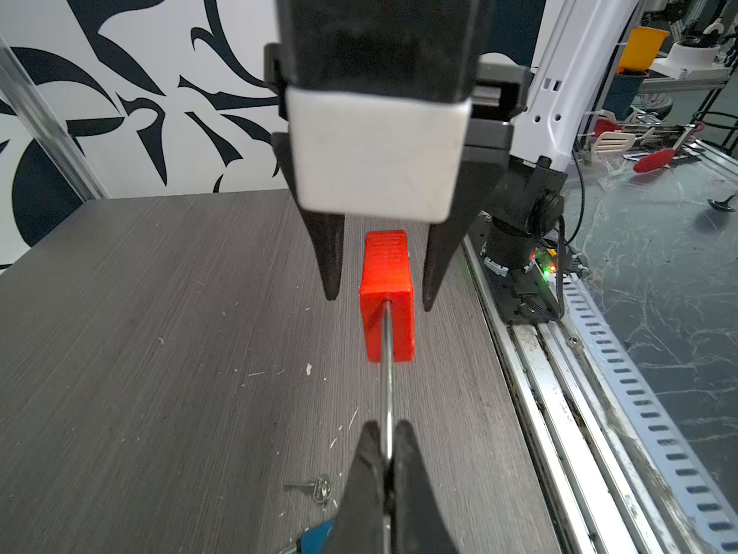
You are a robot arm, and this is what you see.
**Question:** Tell me how far into the scene the red padlock at pixel [385, 296] sits, measured from the camera. Round it.
**Answer:** Around 12 cm.

**Question:** How far away does the point at [491, 479] sit from the point where this was shot? Round it.
**Answer:** 27 cm or so.

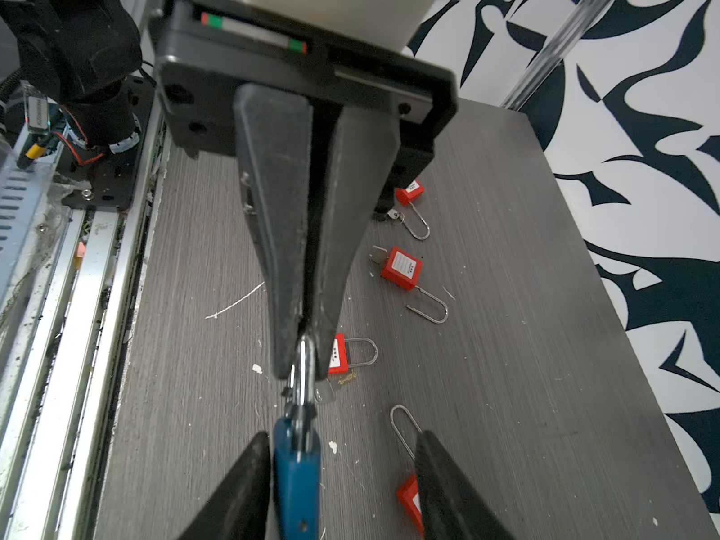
**Question:** Tell me how far into the scene the blue padlock at pixel [297, 478] sits, measured from the camera. Round it.
**Answer:** Around 8 cm.

**Question:** How far away does the point at [40, 408] sit from the point where this was shot? Round it.
**Answer:** 24 cm or so.

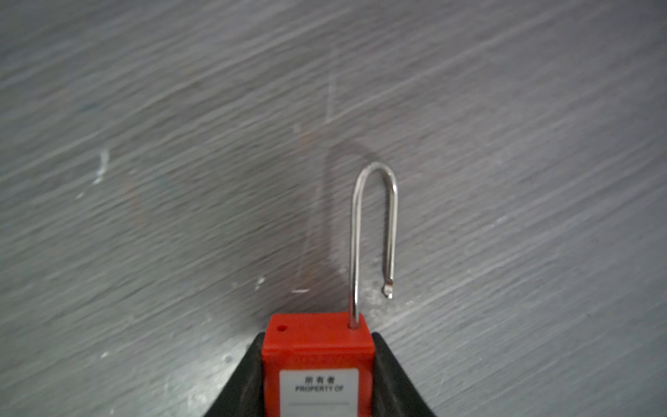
**Question:** Tell me how far into the scene the point at [136, 346] sits, measured from the camera. Round it.
**Answer:** Around 10 cm.

**Question:** How far away does the red padlock at pixel [318, 379] sit from the point where this was shot? Round it.
**Answer:** 8 cm or so.

